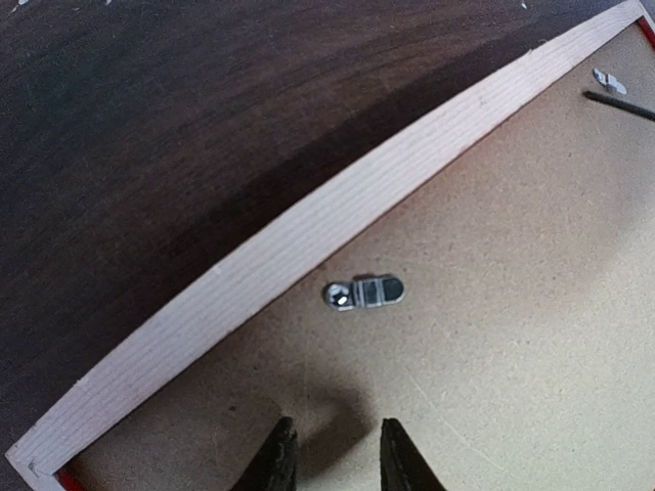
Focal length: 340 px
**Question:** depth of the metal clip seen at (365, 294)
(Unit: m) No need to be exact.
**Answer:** Close to 0.10 metres.

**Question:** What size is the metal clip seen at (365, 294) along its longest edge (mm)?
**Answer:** I'd put the metal clip seen at (365, 294) at 25 millimetres.

